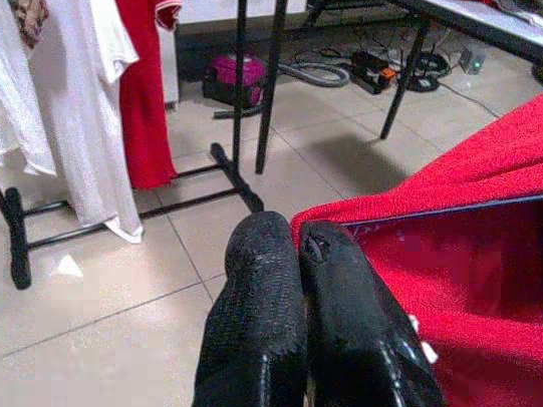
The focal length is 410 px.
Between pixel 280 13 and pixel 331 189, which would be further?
pixel 331 189

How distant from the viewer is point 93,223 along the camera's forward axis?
3.477 ft

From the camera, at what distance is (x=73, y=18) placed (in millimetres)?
726

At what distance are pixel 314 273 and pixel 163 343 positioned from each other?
893 mm

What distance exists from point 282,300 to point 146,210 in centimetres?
114.6

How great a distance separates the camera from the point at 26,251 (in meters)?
0.982

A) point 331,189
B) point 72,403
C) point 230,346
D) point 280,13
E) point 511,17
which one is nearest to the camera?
point 230,346

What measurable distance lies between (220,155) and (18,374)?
797 mm

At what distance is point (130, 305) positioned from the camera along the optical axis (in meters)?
0.931

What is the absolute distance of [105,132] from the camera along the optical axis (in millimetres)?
869

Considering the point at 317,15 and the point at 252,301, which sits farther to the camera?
the point at 317,15

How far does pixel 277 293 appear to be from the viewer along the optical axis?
6.3cm

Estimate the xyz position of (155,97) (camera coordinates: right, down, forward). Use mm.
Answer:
(-253, -230, 875)

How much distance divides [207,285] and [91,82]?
0.519 m

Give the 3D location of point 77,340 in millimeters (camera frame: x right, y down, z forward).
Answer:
(-417, 295, 863)

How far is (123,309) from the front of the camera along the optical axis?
36.26 inches

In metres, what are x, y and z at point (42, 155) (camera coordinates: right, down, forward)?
(-0.500, -0.104, 0.874)

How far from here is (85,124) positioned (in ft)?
2.862

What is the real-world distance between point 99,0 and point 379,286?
0.784 meters

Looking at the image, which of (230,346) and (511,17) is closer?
(230,346)

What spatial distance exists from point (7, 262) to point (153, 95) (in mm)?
552

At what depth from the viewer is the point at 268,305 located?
6.1 cm

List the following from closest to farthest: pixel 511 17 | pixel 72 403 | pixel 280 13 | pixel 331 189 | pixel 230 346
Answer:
1. pixel 230 346
2. pixel 511 17
3. pixel 72 403
4. pixel 280 13
5. pixel 331 189
